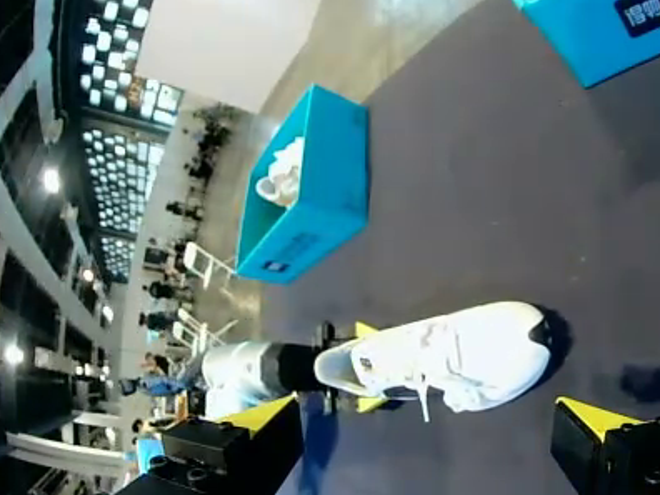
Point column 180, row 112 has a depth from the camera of 7192 millimetres.
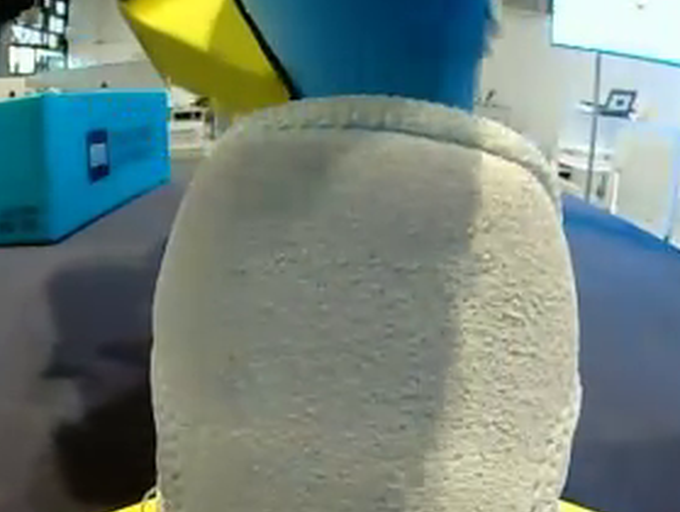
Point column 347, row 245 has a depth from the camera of 66 millimetres.
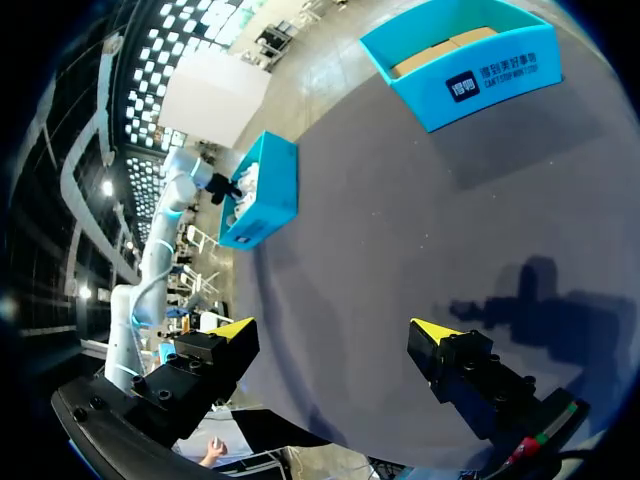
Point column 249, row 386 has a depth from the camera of 712 millimetres.
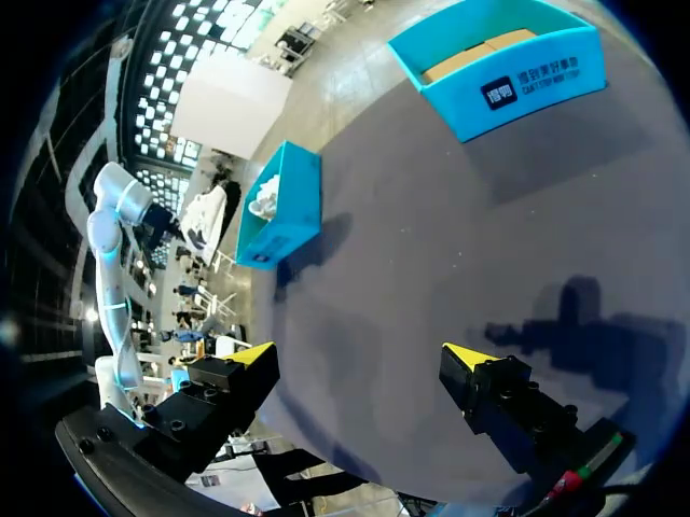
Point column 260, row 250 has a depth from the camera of 670 millimetres.
